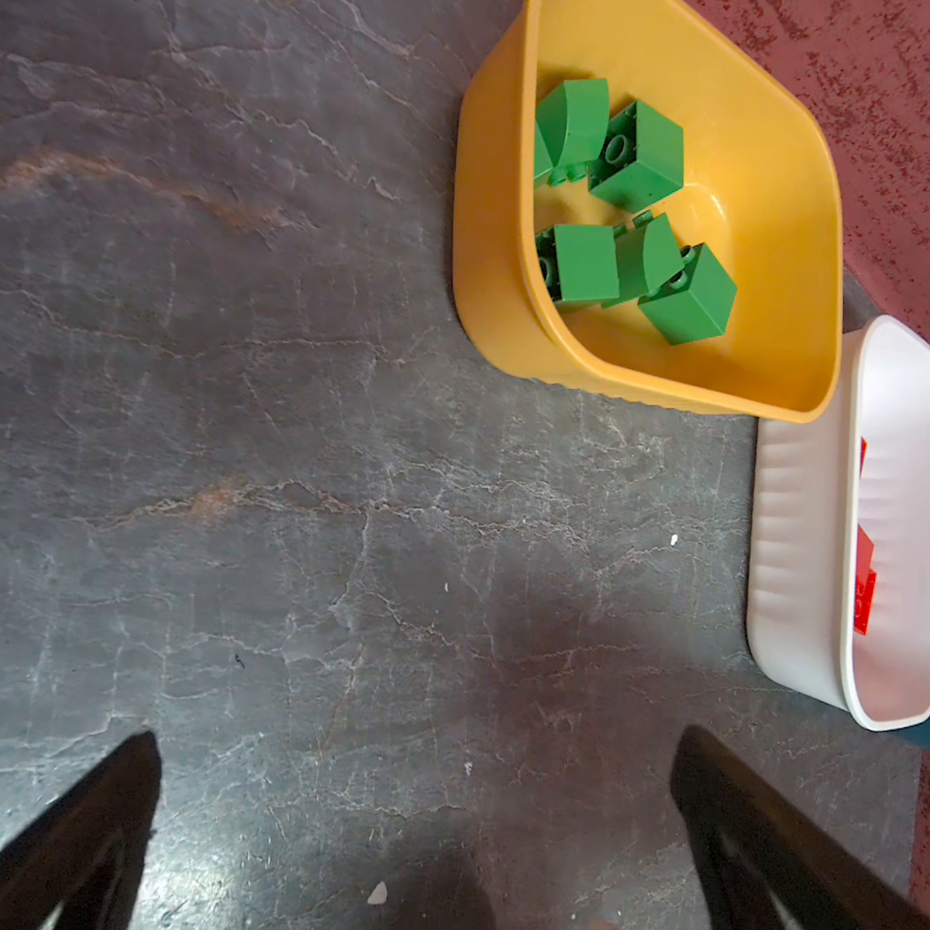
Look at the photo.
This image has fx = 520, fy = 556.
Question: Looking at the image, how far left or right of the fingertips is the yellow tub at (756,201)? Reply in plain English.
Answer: Estimate: 0.219 metres to the right.

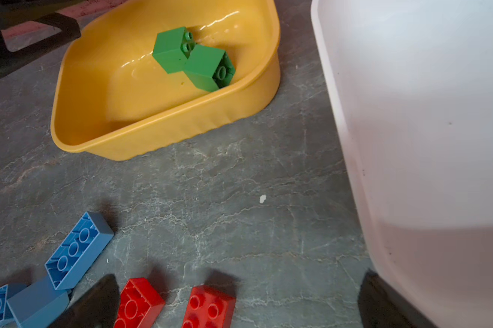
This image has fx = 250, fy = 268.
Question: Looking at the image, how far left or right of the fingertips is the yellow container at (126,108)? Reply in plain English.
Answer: Estimate: 0.135 metres to the left.

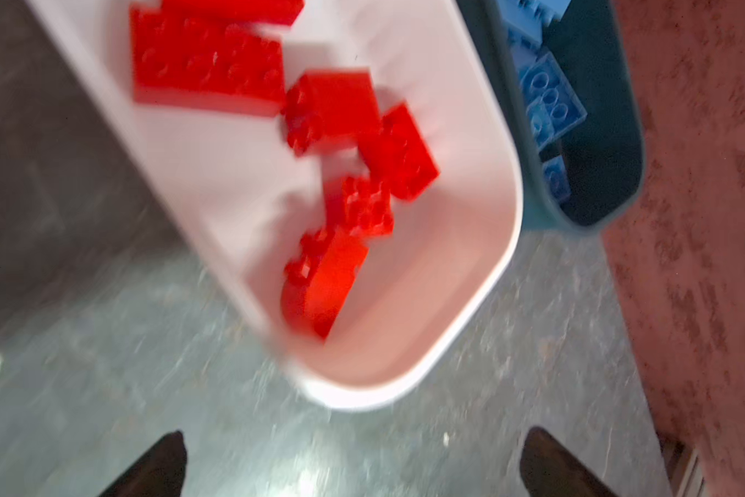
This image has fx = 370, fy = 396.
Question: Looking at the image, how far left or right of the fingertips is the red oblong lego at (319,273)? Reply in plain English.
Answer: Estimate: 0.013 metres to the left.

